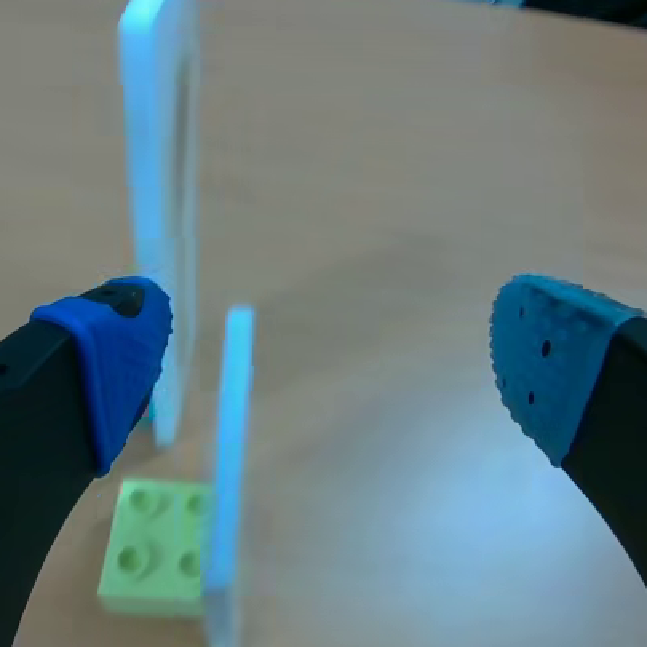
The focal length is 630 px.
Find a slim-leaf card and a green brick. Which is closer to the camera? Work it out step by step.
Slim-leaf card: pixel (166, 152), depth ≈ 12.8 cm
Green brick: pixel (152, 569), depth ≈ 16.3 cm
Comparison: 12.8 < 16.3
Answer: slim-leaf card
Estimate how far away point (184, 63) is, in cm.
13.1
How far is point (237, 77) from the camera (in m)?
0.355
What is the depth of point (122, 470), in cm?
20.2
